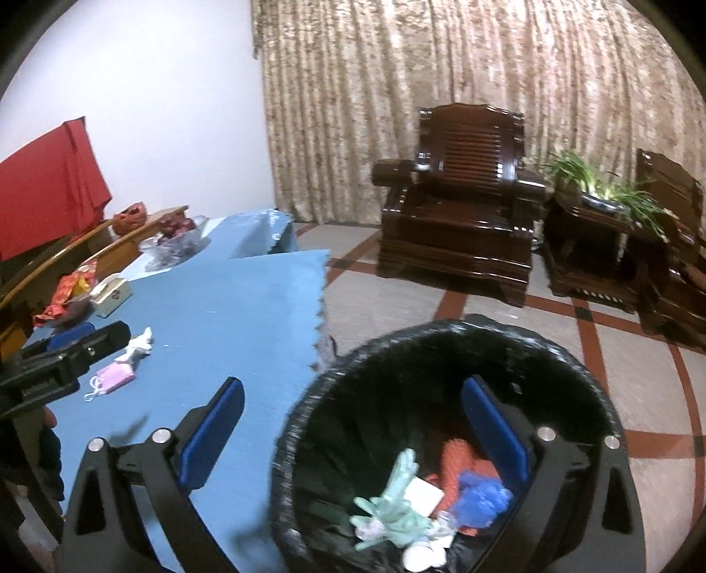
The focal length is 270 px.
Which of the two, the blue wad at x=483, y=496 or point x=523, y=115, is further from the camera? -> point x=523, y=115
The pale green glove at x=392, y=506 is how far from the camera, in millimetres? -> 278mm
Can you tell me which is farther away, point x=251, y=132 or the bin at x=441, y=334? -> point x=251, y=132
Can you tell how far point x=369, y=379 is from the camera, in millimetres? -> 292mm
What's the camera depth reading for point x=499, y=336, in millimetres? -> 283mm
